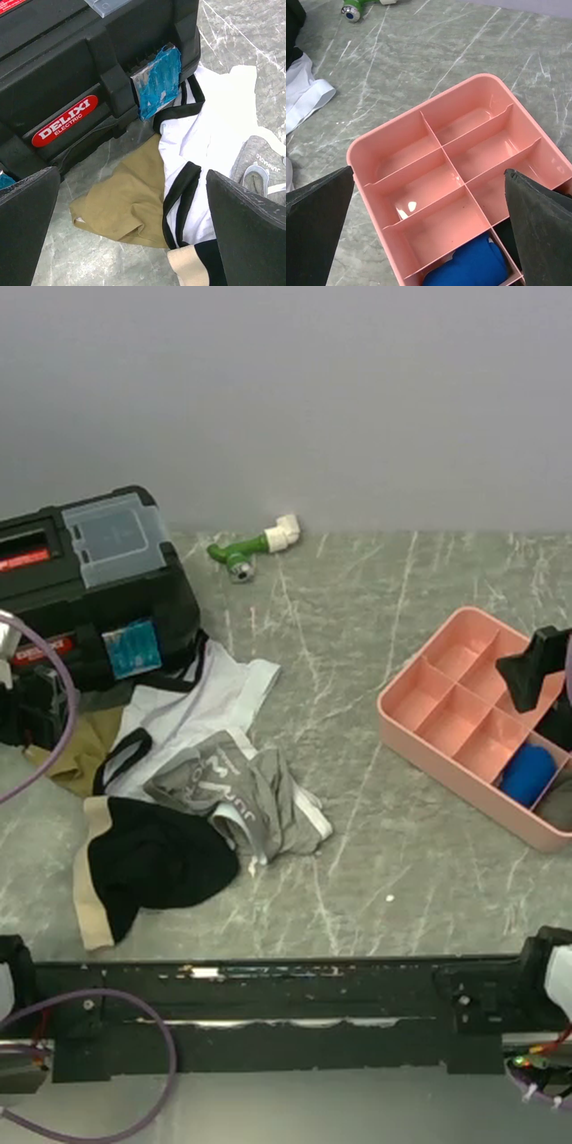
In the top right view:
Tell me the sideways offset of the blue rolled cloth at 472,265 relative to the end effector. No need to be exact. right by 5 cm
